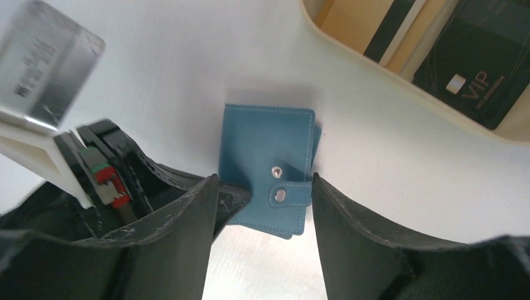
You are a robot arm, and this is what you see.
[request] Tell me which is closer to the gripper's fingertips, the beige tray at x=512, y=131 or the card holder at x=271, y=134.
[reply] The card holder.
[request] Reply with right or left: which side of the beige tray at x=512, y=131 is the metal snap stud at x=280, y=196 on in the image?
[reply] Left.
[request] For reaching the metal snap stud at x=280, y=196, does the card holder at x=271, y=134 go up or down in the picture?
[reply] Down.
